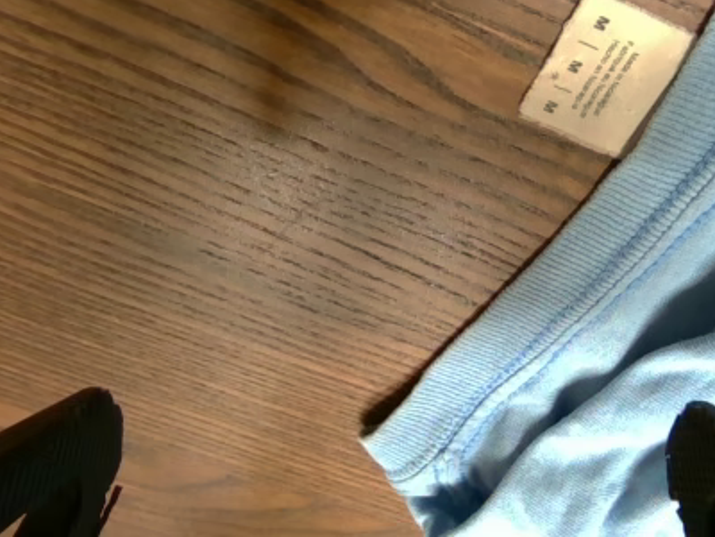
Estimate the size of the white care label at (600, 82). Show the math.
True size ≈ 2.7 cm
Edges: (570, 138), (641, 10)
Size in pixels = √((641 - 570)² + (138 - 10)²) = 146 px
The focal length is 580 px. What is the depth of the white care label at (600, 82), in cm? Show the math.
Distance from the camera = focal length · true size / size in pixels = 580 · 2.7 / 146 = 10.7 cm
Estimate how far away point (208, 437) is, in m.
0.181
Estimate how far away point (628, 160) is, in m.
0.119
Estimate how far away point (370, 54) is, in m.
0.111
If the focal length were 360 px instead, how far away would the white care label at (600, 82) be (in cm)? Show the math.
Distance from the camera = focal length · true size / size in pixels = 360 · 2.7 / 146 = 6.7 cm
